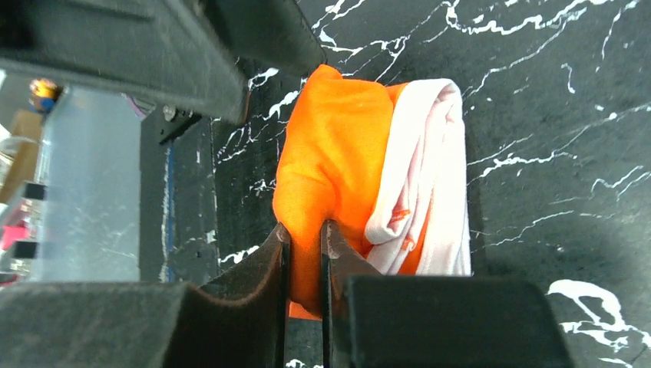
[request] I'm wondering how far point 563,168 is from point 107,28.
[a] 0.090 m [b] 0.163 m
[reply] [b]
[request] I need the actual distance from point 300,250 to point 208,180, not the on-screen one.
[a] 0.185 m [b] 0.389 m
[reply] [a]
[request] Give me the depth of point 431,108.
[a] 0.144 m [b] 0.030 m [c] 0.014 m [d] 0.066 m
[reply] [a]
